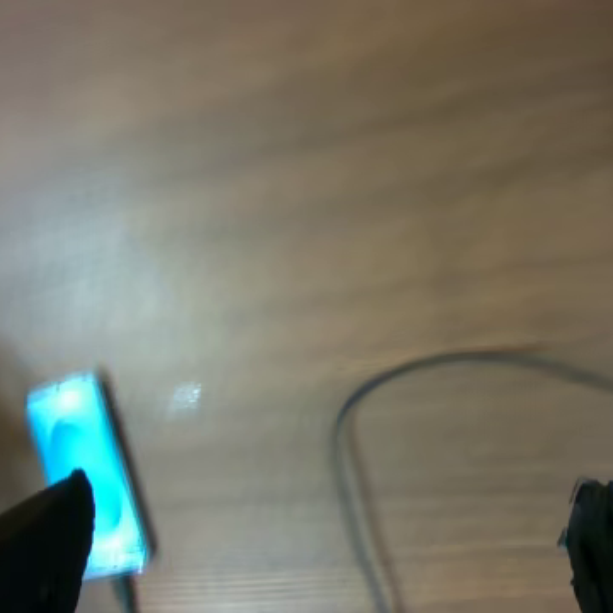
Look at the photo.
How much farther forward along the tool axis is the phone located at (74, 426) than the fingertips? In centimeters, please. 26.8 cm
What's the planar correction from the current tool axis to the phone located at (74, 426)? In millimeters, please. left 197 mm, down 186 mm
